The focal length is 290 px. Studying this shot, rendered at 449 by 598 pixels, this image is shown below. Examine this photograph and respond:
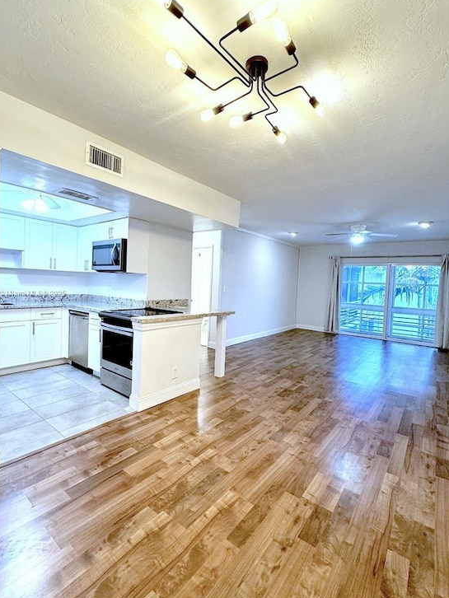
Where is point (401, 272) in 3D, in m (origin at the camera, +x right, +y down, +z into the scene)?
(4.64, -0.71, 7.72)

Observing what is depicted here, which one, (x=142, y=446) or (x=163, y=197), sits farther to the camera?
(x=163, y=197)

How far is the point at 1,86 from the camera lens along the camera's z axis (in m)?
1.85

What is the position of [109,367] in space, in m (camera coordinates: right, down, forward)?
(-1.42, 0.84, 3.61)

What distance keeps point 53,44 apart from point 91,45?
20 centimetres

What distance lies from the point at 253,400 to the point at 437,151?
307cm

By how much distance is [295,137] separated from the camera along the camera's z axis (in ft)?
7.74

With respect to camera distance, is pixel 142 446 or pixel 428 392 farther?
pixel 428 392

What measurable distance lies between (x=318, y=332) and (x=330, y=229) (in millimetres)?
3538

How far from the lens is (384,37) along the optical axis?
138cm

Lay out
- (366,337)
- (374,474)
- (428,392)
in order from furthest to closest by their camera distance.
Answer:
1. (366,337)
2. (428,392)
3. (374,474)

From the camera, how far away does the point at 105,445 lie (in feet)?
8.01

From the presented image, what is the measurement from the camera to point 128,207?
333 centimetres

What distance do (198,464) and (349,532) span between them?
1061 millimetres

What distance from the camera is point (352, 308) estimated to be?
27.7 ft

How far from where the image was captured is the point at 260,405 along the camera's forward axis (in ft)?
11.2

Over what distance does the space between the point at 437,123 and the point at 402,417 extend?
2881mm

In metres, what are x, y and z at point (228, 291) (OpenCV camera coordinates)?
(0.08, -0.16, 6.26)

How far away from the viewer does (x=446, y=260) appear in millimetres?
6910

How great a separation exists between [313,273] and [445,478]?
7049mm

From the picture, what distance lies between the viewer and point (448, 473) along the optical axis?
232 centimetres

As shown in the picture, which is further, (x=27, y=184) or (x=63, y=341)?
(x=63, y=341)

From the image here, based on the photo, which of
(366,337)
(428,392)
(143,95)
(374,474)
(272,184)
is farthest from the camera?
(366,337)
